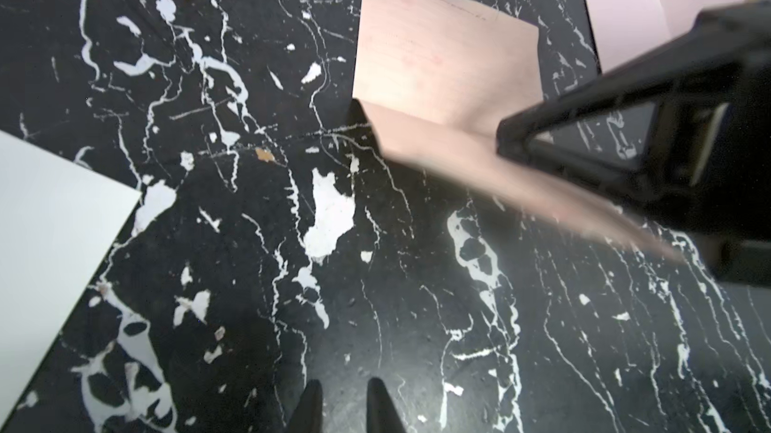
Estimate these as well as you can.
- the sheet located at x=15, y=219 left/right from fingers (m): left 0.118
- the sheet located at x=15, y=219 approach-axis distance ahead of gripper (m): 0.038
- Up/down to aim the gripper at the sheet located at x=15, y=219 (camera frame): up
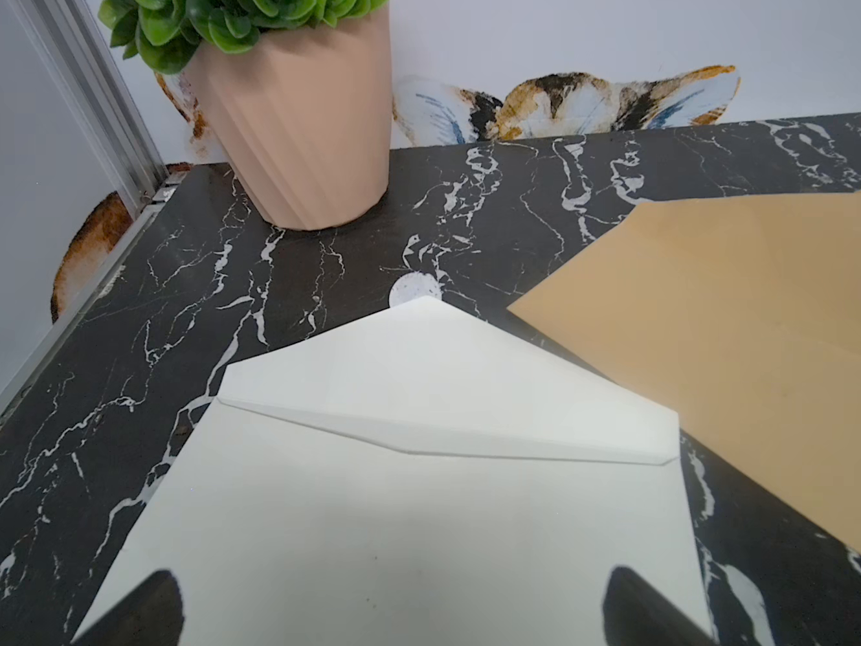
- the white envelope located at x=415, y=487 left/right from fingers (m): right 0.008
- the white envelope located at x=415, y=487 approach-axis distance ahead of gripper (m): 0.076
